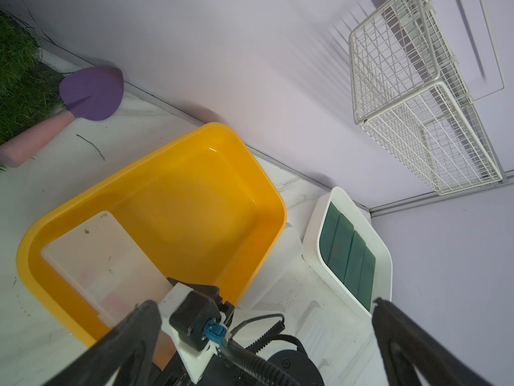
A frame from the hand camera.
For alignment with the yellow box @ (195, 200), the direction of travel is left.
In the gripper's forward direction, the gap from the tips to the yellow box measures 30.6 centimetres.
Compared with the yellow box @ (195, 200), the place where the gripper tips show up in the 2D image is lower.
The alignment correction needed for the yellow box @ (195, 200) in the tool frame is 14.7 centimetres to the left and 11.9 centimetres down.
